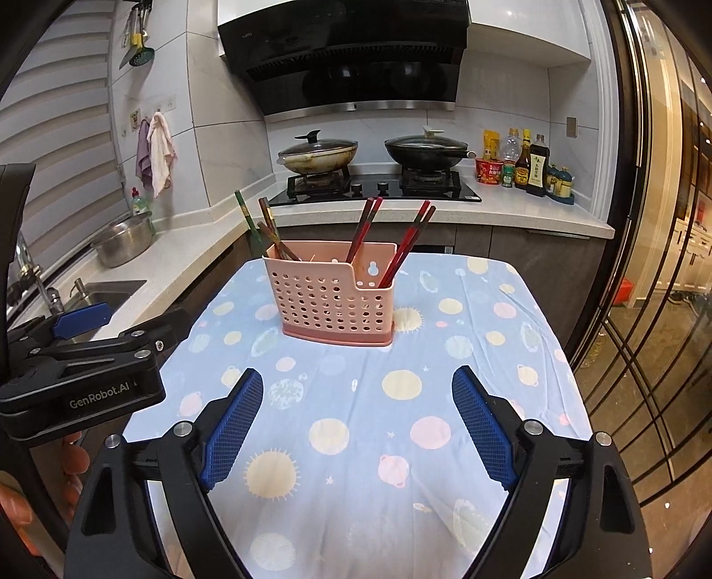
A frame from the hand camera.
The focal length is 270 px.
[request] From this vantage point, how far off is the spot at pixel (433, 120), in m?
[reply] About 1.055 m.
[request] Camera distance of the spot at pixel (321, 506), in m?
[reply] About 0.229 m.
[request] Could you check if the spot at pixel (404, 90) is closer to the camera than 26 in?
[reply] No.
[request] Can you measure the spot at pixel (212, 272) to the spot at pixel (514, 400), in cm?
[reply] About 74.5 cm.
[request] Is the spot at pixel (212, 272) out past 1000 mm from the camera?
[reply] No.
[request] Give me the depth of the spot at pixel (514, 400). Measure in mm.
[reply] About 312 mm.
